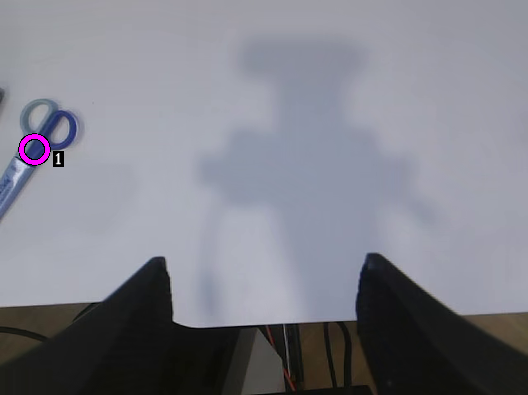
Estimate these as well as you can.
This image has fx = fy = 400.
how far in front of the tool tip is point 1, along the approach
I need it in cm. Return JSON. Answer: {"answer_cm": 22.8}
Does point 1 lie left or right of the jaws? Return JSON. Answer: {"answer": "left"}
